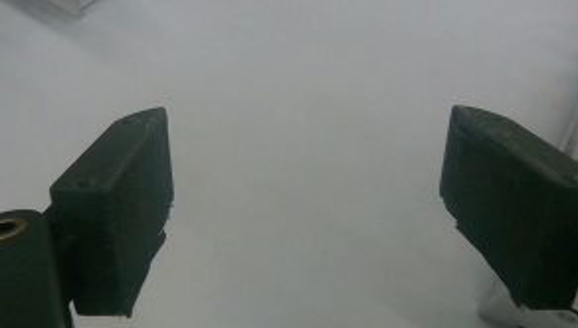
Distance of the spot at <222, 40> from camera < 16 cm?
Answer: no
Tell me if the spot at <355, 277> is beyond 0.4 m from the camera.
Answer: no
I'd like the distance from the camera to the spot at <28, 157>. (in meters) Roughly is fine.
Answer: Somewhere near 0.22 m.
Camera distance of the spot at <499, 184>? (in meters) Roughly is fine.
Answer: I'd say 0.08 m.
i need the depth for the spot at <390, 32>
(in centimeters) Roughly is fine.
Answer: About 27 cm.
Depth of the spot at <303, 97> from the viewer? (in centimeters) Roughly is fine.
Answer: Depth: 24 cm.
